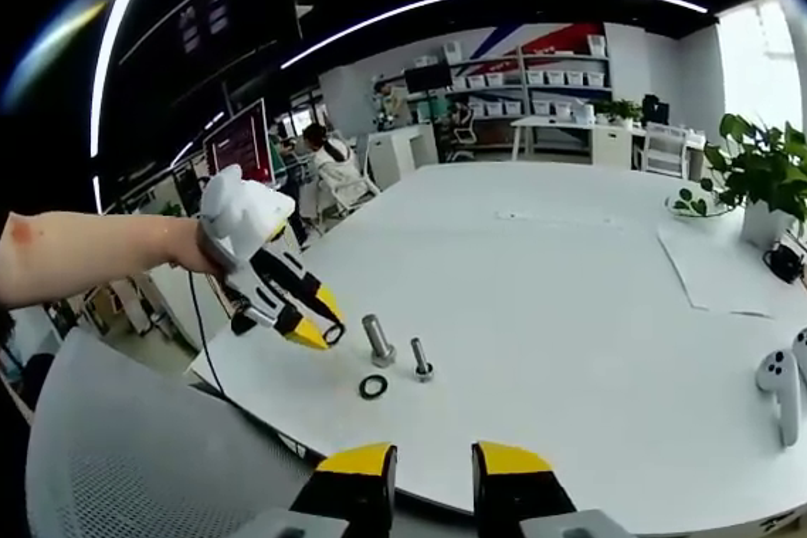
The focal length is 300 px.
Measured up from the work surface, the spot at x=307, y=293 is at 12.1 cm.
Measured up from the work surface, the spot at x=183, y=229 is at 24.7 cm.
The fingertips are 14.9 cm off the work surface.
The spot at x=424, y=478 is 0.0 cm above the work surface.
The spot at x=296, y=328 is 11.2 cm above the work surface.
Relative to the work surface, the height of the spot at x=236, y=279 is 18.3 cm.
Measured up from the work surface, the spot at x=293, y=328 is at 11.4 cm.
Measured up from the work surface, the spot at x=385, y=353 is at 1.7 cm.
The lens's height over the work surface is 27.3 cm.
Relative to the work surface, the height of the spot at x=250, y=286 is 16.9 cm.
